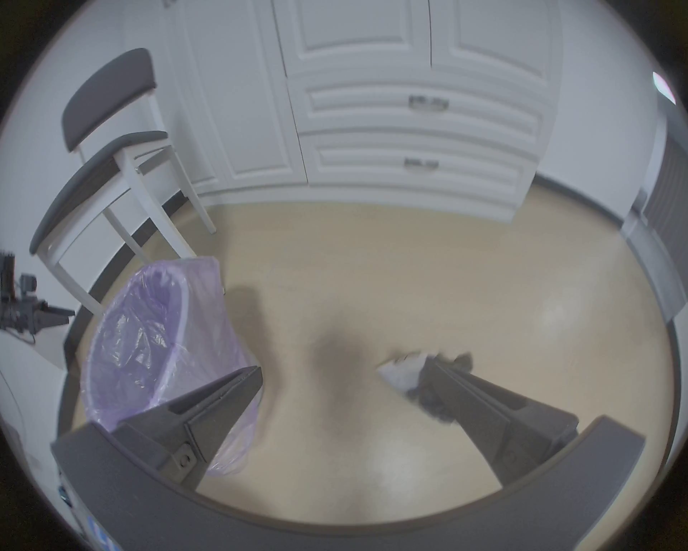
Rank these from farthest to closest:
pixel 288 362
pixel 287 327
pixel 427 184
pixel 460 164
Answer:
1. pixel 427 184
2. pixel 460 164
3. pixel 287 327
4. pixel 288 362

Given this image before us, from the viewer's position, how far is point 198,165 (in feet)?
2.109

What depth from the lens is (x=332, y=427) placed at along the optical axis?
0.856 ft

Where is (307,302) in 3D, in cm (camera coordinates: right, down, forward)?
(-8.5, 6.4, 42.6)

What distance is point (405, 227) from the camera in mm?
570

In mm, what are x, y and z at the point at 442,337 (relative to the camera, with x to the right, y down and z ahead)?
(201, 126, 342)

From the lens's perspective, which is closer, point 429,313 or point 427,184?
point 429,313

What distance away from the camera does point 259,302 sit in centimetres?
43.8

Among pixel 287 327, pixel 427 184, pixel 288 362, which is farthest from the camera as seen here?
pixel 427 184

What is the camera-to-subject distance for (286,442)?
0.244m

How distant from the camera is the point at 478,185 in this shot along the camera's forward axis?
48.9 centimetres

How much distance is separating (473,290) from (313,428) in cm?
45.6

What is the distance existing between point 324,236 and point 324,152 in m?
0.286

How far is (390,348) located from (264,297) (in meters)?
0.319

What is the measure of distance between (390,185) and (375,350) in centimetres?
53.1

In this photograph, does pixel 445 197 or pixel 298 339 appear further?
pixel 445 197

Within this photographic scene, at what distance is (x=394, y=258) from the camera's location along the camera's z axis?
488 mm

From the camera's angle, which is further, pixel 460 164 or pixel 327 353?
pixel 460 164

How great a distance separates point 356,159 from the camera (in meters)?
0.547

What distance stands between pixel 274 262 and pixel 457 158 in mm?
633

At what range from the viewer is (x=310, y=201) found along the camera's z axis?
28.81 inches

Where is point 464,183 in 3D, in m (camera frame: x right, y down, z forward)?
(0.393, -0.298, 0.503)

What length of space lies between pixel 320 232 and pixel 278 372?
42.5 cm
